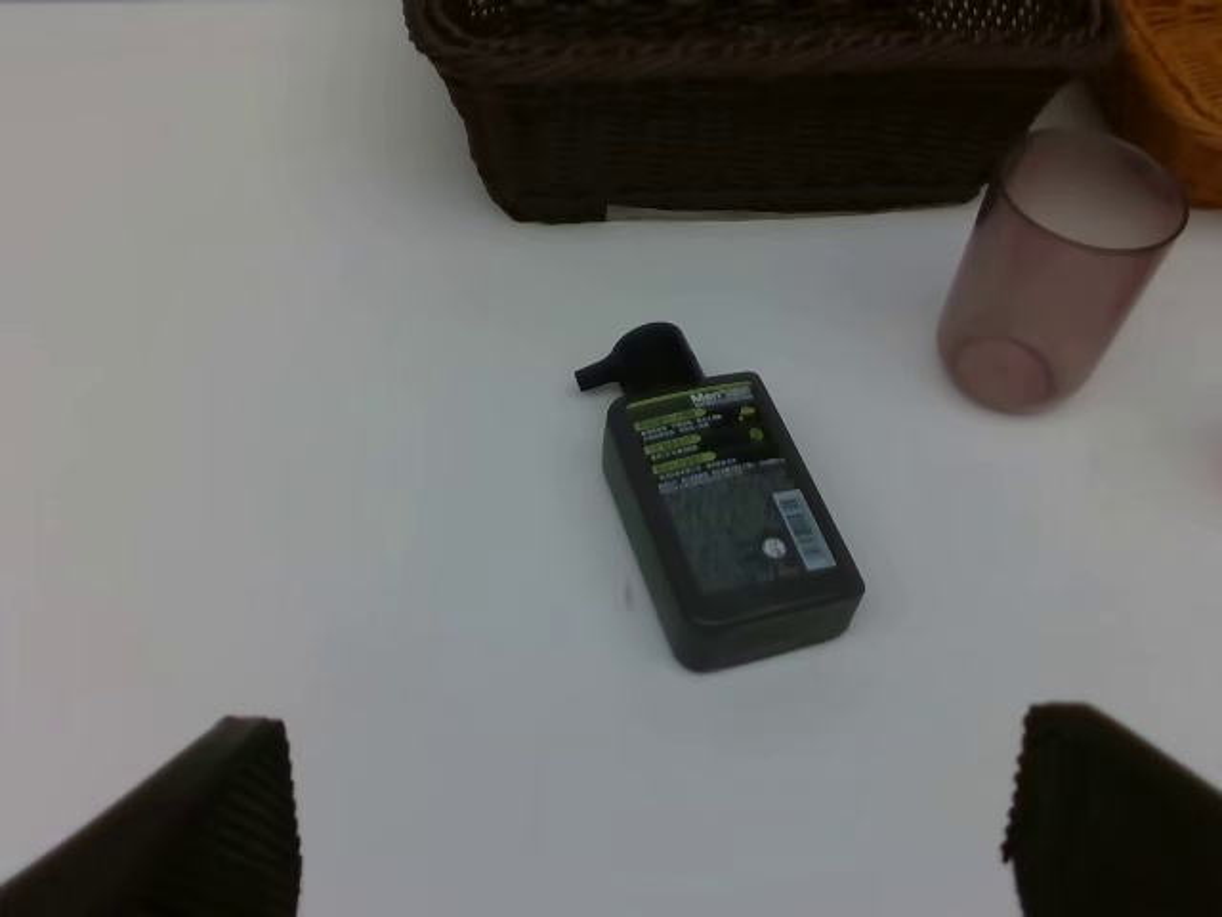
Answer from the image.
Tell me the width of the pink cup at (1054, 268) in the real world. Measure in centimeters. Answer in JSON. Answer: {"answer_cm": 6.5}
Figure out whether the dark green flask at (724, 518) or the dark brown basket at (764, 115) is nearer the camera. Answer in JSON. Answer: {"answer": "dark green flask"}
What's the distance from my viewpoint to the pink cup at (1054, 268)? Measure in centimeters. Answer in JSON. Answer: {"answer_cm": 41.2}
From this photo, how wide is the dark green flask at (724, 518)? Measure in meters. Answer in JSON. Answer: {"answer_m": 0.067}
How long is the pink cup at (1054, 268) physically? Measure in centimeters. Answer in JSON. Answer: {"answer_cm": 11.3}
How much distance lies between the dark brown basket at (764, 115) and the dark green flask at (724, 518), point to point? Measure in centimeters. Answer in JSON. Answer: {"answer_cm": 18.8}
